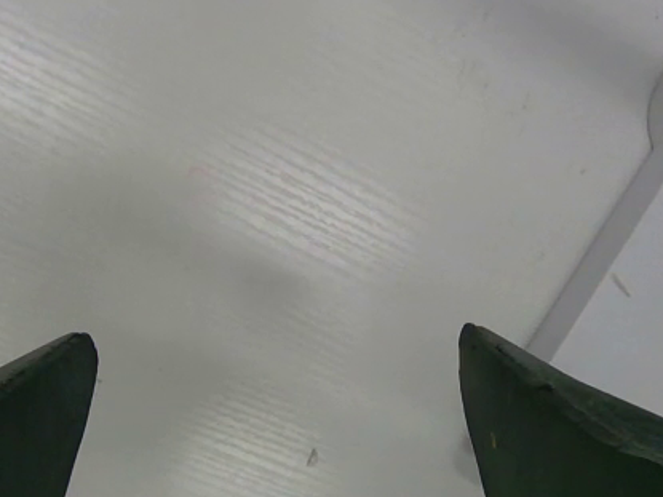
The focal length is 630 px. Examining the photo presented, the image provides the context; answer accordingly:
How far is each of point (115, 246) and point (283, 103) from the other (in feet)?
0.279

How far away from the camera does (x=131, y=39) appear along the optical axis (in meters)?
0.232

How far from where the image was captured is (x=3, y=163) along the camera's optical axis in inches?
8.86

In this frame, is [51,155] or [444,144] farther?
[444,144]

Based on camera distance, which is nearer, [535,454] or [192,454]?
[535,454]

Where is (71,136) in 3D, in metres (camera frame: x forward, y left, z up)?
(0.230, 0.097, 0.042)

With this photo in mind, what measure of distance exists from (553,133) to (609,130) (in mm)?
26

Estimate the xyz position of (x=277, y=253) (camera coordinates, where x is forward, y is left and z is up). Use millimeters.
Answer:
(250, 22, -2)

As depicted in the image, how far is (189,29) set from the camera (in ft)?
0.776

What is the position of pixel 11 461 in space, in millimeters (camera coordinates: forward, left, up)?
(102, 54, -36)

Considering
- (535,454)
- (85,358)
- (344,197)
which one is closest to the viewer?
(535,454)

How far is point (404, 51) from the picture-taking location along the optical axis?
0.839 ft

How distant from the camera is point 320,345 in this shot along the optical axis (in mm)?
256

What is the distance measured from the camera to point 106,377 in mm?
238

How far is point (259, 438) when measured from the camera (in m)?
0.253

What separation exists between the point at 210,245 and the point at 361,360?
0.078 meters

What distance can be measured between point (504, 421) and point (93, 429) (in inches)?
6.98

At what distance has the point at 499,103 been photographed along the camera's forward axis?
0.873 ft

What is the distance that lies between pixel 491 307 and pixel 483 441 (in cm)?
14.7

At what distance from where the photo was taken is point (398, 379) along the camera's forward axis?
0.265 m

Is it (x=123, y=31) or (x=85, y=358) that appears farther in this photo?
(x=123, y=31)

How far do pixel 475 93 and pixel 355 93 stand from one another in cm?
5.1

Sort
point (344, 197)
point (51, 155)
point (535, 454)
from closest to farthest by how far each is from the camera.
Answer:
point (535, 454) < point (51, 155) < point (344, 197)
